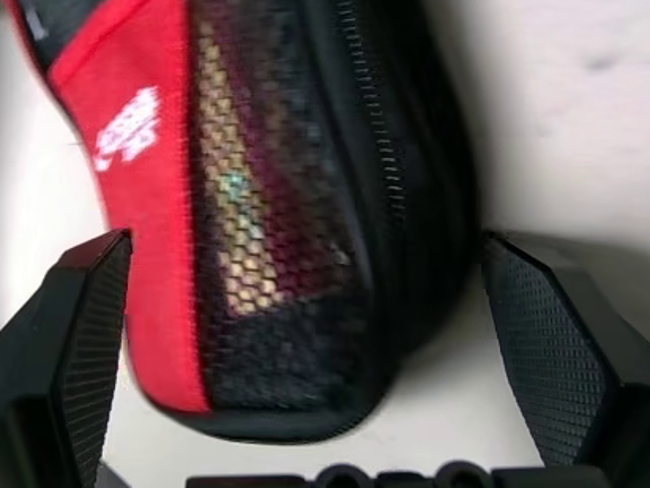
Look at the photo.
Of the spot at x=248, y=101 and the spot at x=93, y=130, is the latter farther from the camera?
yes
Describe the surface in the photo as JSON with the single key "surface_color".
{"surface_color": "white"}
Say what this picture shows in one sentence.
A red and black zippered case with a mesh panel lies on a pale surface between the two black jaws of a gripper.
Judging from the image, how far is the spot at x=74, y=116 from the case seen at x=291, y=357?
approximately 4.7 inches
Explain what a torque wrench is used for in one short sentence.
It tightens a bolt or nut to a set torque.
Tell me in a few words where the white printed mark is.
On the red part of the case
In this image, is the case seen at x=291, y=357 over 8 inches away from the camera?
no
